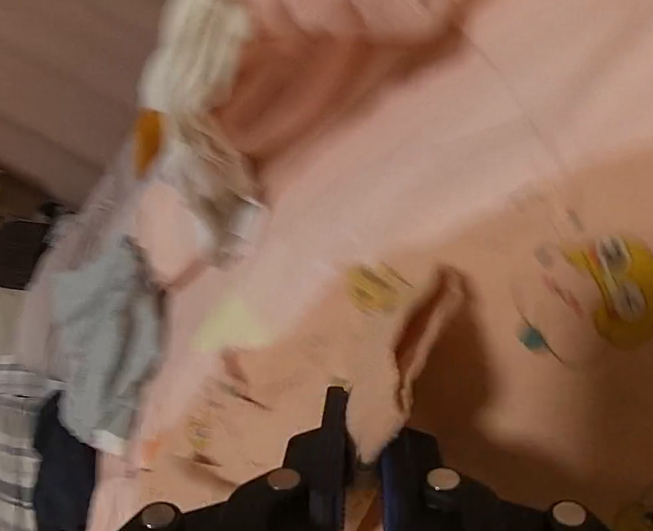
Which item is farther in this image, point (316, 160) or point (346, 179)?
point (316, 160)

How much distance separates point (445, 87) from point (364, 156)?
61 mm

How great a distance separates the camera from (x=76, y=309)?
0.485 m

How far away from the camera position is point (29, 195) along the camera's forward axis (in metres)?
1.273

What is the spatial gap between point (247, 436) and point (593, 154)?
0.217m

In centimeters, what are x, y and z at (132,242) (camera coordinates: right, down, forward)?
(-23.1, -3.0, 44.8)

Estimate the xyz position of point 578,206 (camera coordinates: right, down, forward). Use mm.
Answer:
(81, -21, 113)

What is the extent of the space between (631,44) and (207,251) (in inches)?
12.83

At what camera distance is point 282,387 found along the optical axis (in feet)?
0.669

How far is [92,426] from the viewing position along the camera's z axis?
17.18 inches

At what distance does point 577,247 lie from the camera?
4.28 inches

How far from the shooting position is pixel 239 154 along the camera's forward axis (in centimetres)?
29.3

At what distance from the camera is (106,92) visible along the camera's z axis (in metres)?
1.064

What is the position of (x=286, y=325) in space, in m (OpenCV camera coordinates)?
(-0.022, 0.033, 0.222)

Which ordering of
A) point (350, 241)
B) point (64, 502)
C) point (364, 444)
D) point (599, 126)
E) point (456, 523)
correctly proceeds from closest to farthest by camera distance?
1. point (456, 523)
2. point (364, 444)
3. point (599, 126)
4. point (350, 241)
5. point (64, 502)

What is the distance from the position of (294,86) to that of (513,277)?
0.629 ft

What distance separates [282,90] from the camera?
249mm

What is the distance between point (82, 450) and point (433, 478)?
60.2cm

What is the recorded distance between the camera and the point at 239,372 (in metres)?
0.242

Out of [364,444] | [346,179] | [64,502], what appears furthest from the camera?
[64,502]

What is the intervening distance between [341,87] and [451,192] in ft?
0.442

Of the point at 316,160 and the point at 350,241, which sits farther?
the point at 316,160

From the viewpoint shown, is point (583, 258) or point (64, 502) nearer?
point (583, 258)
